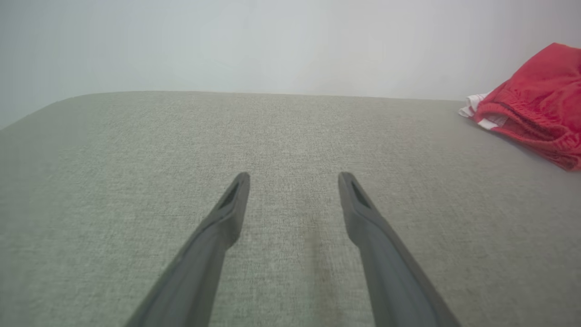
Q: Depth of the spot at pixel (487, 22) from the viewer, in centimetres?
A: about 45.3 cm
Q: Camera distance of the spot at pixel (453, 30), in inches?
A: about 18.2 in
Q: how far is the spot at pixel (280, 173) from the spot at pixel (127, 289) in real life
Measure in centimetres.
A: about 12.5 cm
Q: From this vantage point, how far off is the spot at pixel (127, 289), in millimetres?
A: about 115 mm
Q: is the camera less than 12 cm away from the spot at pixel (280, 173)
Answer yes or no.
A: no
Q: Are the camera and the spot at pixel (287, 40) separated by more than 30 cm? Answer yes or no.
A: yes
